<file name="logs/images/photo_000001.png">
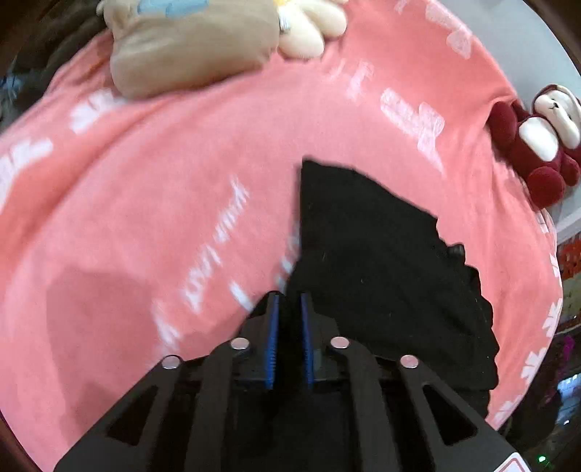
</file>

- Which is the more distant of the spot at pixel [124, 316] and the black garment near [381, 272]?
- The black garment near [381, 272] sits farther back.
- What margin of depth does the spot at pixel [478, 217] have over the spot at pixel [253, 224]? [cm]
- Around 28.9cm deeper.
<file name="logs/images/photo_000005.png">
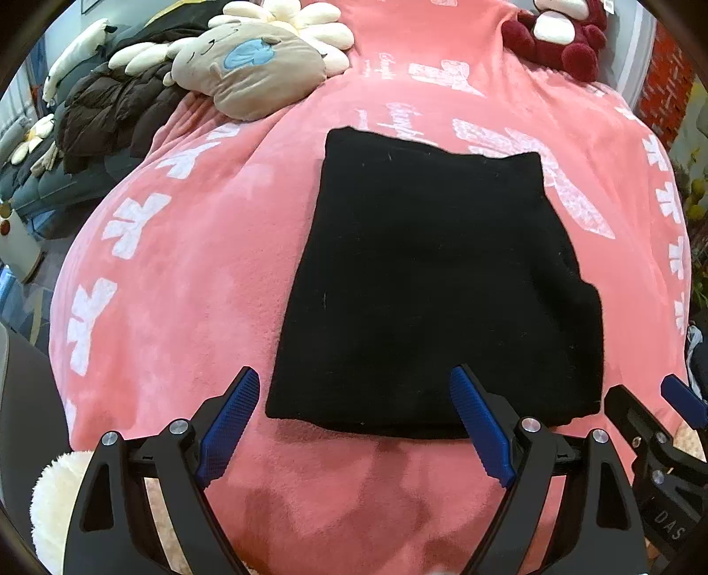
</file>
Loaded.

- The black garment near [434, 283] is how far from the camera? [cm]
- Its depth is about 15.5cm.
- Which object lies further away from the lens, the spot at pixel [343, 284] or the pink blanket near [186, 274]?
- The more distant is the pink blanket near [186, 274].
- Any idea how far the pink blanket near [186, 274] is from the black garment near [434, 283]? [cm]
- approx 21.3cm
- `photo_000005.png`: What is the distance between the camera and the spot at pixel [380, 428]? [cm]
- 14.1cm from the camera.
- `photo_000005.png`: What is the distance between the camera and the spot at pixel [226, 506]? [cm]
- 11.6cm from the camera.
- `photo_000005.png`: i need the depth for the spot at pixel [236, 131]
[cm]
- About 42.2cm from the camera.
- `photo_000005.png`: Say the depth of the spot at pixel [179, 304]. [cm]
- Somewhere near 20.1cm.
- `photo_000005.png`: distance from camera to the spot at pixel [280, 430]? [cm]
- About 14.5cm.
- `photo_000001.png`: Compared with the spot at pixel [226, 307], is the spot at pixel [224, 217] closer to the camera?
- No.
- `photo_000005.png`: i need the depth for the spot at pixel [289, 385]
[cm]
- It's about 12.5cm away.
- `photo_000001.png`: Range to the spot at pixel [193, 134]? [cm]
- It's about 17.3cm away.
